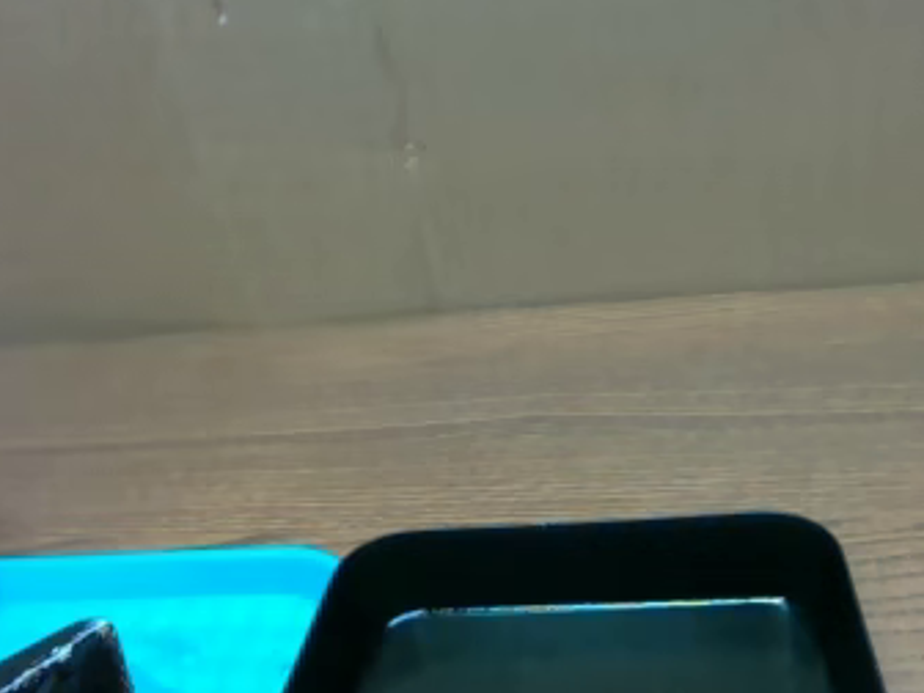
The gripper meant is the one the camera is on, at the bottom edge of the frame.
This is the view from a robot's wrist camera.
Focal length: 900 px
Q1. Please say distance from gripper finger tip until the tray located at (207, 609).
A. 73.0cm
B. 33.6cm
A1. B

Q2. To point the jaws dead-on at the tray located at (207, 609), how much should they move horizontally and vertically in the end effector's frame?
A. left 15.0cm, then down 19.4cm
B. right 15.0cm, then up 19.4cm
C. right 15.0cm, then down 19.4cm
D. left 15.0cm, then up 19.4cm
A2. A

